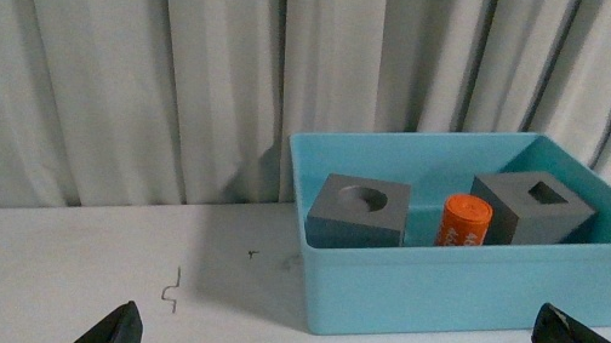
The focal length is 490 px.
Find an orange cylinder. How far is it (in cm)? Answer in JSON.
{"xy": [468, 212], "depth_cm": 45.0}
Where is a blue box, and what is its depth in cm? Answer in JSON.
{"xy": [420, 285], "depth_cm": 40.3}
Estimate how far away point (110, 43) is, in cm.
50.5
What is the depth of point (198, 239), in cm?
56.9
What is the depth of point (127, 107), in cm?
54.9
